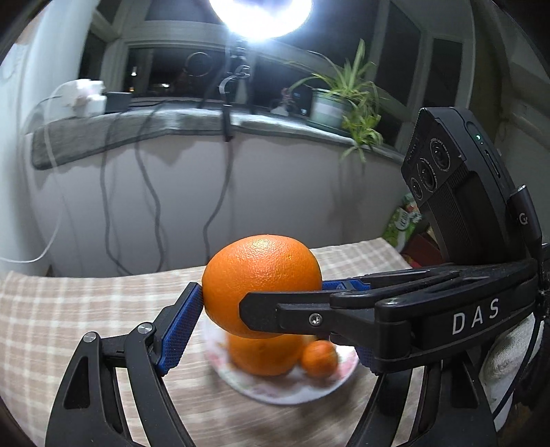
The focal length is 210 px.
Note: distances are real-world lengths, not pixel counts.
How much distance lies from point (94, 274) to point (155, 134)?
0.384 m

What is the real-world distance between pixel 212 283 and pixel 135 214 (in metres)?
0.371

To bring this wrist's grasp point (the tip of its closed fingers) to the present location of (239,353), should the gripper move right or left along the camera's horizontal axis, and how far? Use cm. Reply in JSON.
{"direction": "left", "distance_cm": 2.7}

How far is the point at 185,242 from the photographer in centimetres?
47.0

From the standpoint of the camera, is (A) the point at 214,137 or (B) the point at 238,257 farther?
(A) the point at 214,137

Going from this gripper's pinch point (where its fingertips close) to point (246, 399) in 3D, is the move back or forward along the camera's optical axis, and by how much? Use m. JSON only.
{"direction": "forward", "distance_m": 0.025}

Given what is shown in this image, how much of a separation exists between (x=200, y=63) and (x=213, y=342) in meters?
1.193

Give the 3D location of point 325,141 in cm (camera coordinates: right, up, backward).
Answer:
(13.1, 20.9, -46.5)

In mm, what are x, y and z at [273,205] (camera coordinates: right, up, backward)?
(6, 56, -516)

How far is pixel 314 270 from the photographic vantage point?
0.383ft

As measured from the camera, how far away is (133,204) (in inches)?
14.26

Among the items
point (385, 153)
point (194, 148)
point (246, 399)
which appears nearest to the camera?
point (246, 399)

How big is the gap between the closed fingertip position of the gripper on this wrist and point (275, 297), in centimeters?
4.5

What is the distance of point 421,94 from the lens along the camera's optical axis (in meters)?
1.356

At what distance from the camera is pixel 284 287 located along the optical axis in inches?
4.13

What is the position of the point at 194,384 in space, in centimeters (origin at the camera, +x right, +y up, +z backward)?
(-7.6, -15.4, -15.6)

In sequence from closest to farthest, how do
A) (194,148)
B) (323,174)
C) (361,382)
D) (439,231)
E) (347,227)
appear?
(439,231)
(361,382)
(194,148)
(323,174)
(347,227)

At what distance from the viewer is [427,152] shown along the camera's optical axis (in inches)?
3.51

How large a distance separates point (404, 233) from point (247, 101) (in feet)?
2.494

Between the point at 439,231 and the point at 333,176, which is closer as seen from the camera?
the point at 439,231

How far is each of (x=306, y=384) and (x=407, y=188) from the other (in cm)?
85.5

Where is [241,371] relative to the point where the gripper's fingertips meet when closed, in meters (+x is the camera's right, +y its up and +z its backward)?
(-0.027, -0.098, -0.033)

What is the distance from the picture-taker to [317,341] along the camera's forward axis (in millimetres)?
181

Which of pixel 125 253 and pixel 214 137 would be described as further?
pixel 125 253

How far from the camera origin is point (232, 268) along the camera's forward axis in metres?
0.107

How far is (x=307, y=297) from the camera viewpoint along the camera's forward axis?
0.079 meters

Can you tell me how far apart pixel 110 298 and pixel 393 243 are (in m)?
0.954
